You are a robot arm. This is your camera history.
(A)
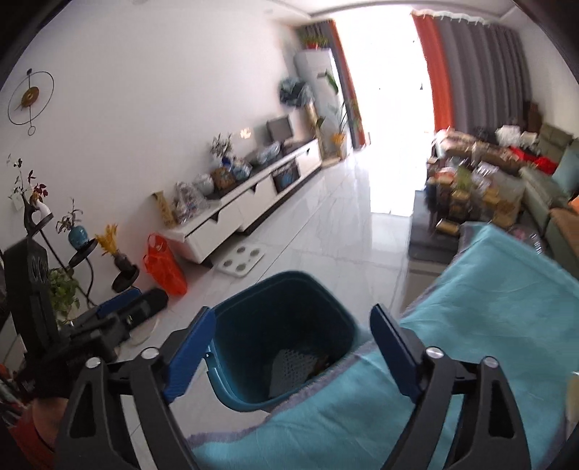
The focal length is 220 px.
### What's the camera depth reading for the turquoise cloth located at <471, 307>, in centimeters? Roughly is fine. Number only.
17

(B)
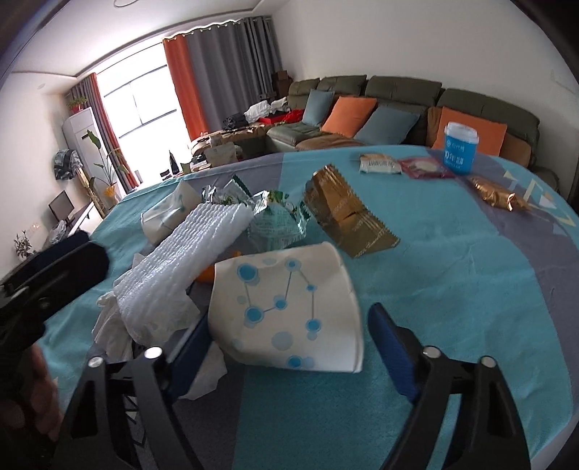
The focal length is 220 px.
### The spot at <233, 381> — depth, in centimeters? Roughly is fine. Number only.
11

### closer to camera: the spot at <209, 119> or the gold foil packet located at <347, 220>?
gold foil packet located at <347, 220>

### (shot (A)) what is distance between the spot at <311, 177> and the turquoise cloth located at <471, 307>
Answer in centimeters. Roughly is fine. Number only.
260

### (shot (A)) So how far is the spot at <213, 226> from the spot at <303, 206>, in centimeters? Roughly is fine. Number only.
87

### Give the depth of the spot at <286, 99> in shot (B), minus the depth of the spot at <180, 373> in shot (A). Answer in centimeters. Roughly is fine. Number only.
244

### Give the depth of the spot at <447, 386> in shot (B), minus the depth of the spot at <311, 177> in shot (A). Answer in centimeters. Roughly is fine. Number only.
-254

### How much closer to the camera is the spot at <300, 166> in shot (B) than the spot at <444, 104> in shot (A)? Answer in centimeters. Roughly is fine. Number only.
173

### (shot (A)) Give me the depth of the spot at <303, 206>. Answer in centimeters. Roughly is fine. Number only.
203

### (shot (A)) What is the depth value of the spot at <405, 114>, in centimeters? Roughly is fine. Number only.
269

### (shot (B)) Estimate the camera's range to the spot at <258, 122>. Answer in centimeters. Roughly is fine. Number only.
247

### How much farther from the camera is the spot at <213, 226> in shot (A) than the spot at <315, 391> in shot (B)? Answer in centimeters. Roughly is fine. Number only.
141

